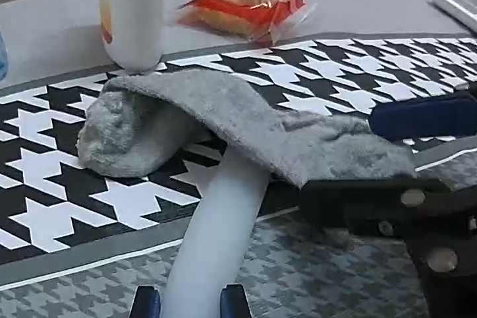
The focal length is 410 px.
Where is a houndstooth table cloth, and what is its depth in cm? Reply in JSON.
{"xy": [28, 189], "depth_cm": 17.1}
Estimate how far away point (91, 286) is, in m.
0.141
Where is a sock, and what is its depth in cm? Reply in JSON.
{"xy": [252, 124], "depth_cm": 16.5}
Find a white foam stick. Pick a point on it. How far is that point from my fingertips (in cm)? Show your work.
Where the fingertips would meet: pixel (187, 298), depth ≈ 13.1 cm
White foam stick: pixel (217, 236), depth ≈ 14.3 cm
Ahead = object depth - fingertip depth = 14.3 - 13.1 = 1.2 cm
Right of the fingertips ≈ 1.1 cm
Down from the fingertips ≈ -1.9 cm
Distance = √(ahead² + right² + down²) = √(1.2² + 1.1² + (-1.9)²) = 2.5 cm
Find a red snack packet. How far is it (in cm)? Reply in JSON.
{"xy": [241, 2], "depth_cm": 25.8}
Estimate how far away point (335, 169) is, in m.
0.166
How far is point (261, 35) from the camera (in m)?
0.248
